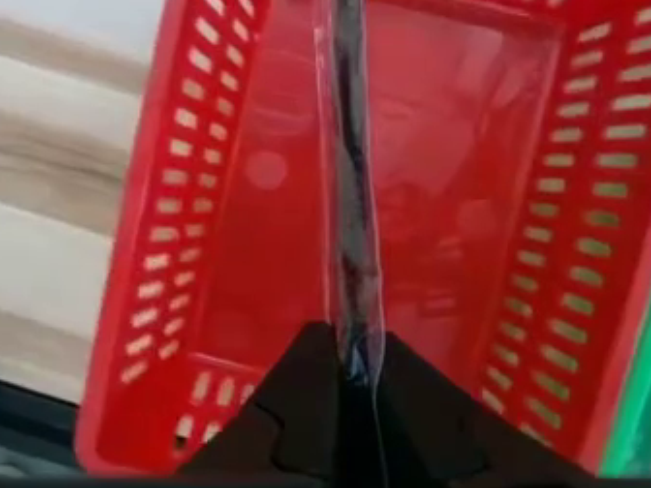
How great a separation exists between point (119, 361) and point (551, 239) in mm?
115

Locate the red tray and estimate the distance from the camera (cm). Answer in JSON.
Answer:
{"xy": [227, 142], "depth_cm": 17.9}

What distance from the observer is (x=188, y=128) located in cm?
14.8

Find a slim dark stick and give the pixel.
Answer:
(345, 121)

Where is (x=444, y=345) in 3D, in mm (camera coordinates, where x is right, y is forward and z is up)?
(36, 193, -31)

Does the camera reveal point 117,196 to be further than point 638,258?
Yes

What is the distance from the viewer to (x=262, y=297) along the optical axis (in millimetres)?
189

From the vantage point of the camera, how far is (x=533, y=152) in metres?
0.187

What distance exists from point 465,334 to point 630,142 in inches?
2.88

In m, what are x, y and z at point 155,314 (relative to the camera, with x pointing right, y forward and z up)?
(-0.043, 0.156, -0.018)

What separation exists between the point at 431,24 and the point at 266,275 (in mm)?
88

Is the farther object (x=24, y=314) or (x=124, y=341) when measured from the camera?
(x=24, y=314)

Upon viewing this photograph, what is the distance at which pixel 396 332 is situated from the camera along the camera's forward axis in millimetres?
193

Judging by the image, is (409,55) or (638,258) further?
(409,55)

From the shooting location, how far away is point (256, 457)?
61 mm

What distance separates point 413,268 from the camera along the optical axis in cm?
19.2

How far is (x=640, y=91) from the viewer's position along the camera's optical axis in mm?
148

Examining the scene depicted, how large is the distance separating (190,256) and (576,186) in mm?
103

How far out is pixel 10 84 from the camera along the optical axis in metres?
0.183
